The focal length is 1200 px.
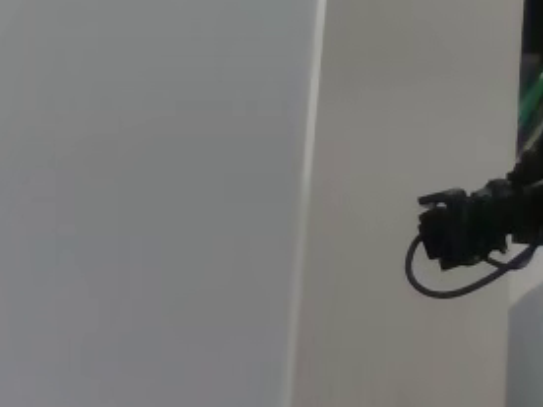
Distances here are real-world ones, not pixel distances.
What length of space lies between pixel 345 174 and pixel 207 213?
1.145 meters

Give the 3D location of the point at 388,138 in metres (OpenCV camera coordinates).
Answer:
(0.189, -0.106, 1.982)

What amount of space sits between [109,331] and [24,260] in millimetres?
78

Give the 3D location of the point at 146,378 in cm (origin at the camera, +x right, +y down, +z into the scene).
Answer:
(-8.4, 11.9, 80.6)

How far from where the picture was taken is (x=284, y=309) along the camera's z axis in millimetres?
822

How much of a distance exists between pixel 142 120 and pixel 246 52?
0.298 ft

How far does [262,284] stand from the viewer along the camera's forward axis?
0.827m

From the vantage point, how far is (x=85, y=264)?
32.32 inches

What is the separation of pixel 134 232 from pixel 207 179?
6.4cm

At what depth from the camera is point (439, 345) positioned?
193.5cm

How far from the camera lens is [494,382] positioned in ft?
6.335

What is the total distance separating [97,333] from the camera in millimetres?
811

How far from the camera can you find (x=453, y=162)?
6.509ft

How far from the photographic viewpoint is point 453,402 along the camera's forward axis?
192.2cm

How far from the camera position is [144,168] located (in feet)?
2.754

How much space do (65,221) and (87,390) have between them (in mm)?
119

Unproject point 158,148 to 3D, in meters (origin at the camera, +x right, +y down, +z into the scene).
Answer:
(-0.080, -0.039, 0.844)

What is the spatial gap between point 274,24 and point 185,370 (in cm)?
25.8
